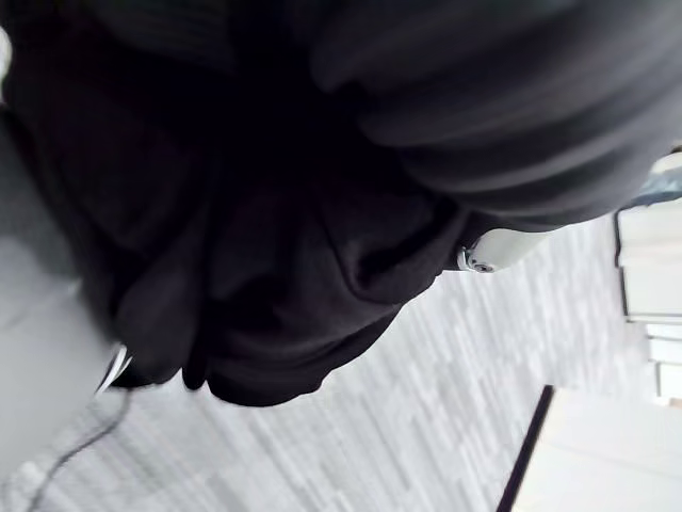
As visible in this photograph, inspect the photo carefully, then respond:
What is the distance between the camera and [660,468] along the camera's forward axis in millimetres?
1346

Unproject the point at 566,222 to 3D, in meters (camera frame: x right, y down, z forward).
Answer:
(0.047, -0.010, 0.068)

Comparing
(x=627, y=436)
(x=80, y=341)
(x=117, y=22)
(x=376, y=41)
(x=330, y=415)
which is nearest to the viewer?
(x=376, y=41)

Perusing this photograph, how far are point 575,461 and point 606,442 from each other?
0.181m

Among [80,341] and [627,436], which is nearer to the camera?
[80,341]

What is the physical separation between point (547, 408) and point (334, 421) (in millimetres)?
1520

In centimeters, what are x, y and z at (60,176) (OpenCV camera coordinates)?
(-7.3, -2.3, 8.1)

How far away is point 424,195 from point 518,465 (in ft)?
6.728

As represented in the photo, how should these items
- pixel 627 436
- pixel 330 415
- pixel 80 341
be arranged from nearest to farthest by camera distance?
pixel 80 341, pixel 330 415, pixel 627 436

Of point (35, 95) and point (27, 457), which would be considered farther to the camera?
point (27, 457)

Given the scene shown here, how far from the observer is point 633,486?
133.9 centimetres

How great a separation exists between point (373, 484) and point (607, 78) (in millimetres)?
1185

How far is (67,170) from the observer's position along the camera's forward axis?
8.0cm

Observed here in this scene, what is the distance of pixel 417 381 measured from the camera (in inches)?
43.84

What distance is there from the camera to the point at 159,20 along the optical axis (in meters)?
0.063

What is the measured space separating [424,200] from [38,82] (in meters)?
0.094

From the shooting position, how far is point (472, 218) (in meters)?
0.077

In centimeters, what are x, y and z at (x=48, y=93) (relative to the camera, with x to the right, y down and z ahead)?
(-7.0, -4.1, 7.4)

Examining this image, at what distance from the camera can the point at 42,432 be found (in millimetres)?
97

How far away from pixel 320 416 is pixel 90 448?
1.690 feet

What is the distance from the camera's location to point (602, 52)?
1.53 inches

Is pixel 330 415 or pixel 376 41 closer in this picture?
pixel 376 41

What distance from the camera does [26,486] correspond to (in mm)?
533
